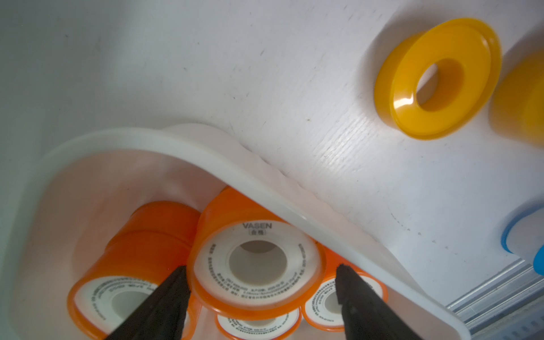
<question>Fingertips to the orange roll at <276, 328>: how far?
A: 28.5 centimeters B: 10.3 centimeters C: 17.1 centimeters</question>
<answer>B</answer>
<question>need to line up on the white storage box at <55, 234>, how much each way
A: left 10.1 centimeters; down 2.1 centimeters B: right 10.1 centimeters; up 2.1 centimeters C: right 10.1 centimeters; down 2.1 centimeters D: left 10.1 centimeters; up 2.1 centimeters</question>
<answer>D</answer>
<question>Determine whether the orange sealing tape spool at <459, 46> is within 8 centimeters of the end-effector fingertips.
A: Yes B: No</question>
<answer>B</answer>
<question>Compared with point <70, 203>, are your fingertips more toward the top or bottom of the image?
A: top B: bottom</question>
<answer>B</answer>
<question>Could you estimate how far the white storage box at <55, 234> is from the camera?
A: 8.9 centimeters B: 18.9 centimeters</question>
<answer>A</answer>
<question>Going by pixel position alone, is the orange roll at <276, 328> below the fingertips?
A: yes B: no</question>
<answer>A</answer>
